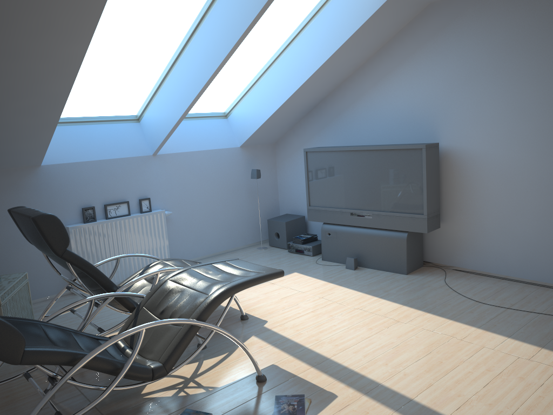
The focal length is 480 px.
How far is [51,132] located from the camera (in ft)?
15.4

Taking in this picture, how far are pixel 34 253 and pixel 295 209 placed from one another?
11.9 ft

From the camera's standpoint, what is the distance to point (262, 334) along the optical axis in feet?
13.4

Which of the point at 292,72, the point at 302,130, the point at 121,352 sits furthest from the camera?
the point at 302,130

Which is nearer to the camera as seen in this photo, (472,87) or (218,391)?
(218,391)

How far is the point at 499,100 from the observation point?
4.77 meters

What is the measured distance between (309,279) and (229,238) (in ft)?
6.21

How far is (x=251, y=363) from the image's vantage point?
3.56 metres

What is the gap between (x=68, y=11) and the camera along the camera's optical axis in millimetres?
3332

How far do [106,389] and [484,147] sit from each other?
4.21 meters

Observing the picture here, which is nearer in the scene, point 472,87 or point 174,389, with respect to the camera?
point 174,389

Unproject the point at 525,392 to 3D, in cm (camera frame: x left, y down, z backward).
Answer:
(-154, 114, -296)

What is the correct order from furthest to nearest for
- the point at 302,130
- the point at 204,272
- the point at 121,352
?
the point at 302,130 → the point at 204,272 → the point at 121,352

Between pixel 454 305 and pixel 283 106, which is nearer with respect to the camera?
pixel 454 305

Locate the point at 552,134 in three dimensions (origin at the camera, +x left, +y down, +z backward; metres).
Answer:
(-2.57, -0.68, -4.46)

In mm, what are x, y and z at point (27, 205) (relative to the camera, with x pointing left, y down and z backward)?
(2694, -20, -5177)

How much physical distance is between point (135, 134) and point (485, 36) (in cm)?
417

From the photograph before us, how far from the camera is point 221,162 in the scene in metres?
6.79

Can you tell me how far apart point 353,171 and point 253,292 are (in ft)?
6.13

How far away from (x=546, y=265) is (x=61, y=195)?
5.16m

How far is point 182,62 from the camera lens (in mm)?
5215

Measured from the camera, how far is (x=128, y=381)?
3.43 m

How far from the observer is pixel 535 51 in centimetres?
446
